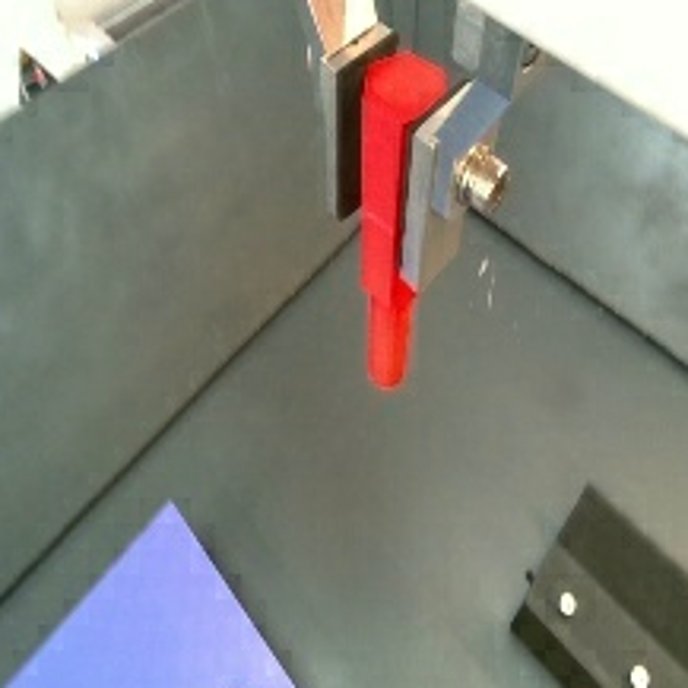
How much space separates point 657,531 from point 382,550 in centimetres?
20.3

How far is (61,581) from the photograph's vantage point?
1.208 feet

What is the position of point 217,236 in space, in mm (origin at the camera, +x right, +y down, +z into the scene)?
(-109, -70, 429)

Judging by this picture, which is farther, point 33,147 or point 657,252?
point 657,252

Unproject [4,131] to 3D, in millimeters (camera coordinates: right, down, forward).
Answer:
(-238, -112, 349)

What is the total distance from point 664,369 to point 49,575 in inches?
19.93

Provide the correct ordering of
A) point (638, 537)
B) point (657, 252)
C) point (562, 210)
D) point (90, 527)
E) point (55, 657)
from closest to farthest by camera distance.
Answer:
point (55, 657) → point (638, 537) → point (90, 527) → point (657, 252) → point (562, 210)

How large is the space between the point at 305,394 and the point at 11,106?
33.7 centimetres

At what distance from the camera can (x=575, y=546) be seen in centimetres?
34.5

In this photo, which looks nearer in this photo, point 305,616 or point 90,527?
point 305,616

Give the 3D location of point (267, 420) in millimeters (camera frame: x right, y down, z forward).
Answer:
(-63, 47, 417)

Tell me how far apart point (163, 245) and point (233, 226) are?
6.0cm

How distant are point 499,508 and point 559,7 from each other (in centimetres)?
34.3

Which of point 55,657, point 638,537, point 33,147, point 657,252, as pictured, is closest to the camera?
point 55,657

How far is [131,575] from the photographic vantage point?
1.026 feet

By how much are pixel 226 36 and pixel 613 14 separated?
423 mm

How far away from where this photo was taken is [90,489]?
386mm

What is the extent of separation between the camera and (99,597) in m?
0.31

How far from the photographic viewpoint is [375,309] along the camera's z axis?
17.9 centimetres

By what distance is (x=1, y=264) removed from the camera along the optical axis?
35.2 centimetres

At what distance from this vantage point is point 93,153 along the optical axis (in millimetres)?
379

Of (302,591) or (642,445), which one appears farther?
(642,445)

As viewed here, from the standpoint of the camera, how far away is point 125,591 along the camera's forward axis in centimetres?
30.9
